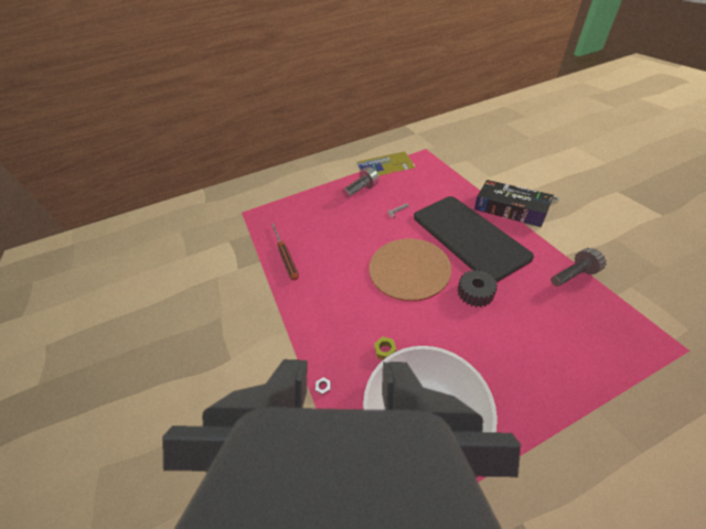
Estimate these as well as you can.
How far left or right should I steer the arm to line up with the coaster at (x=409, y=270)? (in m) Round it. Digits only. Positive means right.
0.07

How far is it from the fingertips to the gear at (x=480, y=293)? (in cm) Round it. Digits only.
25

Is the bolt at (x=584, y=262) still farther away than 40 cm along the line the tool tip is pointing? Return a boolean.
false

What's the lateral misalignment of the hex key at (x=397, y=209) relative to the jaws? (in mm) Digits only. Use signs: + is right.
70

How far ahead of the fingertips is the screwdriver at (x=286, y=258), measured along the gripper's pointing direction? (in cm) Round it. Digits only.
29

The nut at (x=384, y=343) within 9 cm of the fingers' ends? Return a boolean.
false

